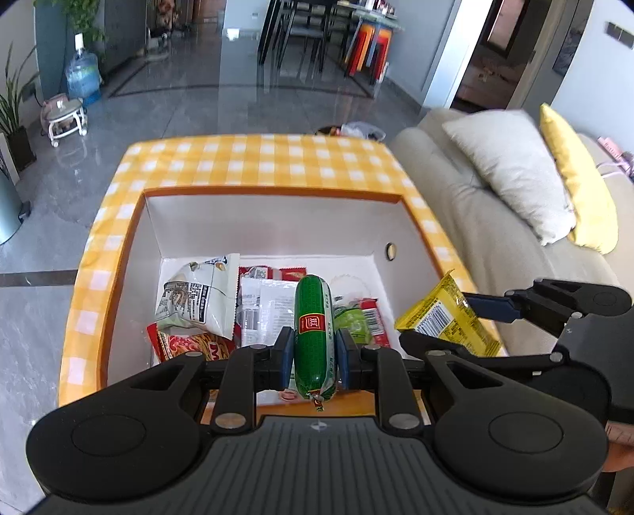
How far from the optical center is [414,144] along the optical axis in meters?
0.793

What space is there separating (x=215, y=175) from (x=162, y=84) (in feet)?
6.562

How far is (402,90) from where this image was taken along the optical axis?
7.265 ft

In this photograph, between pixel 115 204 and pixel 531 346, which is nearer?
pixel 115 204

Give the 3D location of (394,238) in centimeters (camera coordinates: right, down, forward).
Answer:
(9.4, -3.2, 35.6)

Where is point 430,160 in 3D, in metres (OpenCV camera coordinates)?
(0.311, -0.287, 0.740)

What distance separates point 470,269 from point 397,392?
60.2 cm

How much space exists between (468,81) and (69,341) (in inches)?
139.85

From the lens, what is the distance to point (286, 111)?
5.360 ft

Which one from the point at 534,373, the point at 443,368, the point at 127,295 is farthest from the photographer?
the point at 127,295

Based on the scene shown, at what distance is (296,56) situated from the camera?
258.8cm

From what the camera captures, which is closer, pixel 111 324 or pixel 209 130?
pixel 111 324

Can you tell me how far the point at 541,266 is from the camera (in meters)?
0.503

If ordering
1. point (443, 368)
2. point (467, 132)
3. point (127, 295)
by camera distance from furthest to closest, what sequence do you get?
point (467, 132), point (127, 295), point (443, 368)

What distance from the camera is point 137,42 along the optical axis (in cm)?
200.4

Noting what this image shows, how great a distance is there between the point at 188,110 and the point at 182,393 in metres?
1.835

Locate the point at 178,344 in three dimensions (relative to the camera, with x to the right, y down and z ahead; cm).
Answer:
(-12.1, 7.0, 23.1)

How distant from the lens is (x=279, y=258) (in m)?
0.380

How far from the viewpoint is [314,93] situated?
1921mm

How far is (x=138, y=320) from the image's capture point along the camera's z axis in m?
0.235

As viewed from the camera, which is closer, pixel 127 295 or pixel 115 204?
pixel 127 295

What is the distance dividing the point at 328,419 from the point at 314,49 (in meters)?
3.299

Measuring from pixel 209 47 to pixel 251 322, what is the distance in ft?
11.892
